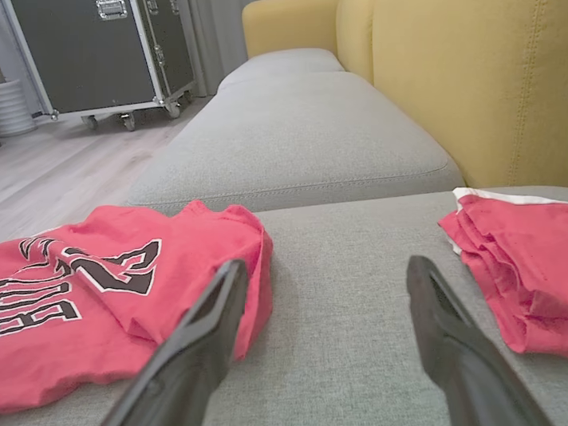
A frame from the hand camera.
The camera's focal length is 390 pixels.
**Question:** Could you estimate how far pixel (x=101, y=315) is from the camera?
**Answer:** 283 mm

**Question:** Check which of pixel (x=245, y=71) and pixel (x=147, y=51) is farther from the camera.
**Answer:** pixel (x=147, y=51)

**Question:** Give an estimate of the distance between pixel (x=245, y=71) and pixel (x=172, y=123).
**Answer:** 880 mm

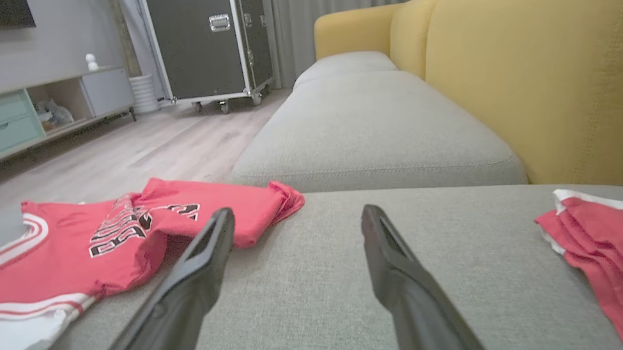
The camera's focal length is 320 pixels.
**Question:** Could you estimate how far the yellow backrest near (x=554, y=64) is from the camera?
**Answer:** 528 mm

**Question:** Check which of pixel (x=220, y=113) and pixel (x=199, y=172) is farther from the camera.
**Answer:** pixel (x=220, y=113)

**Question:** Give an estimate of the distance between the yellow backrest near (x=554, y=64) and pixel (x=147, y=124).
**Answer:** 2786 mm

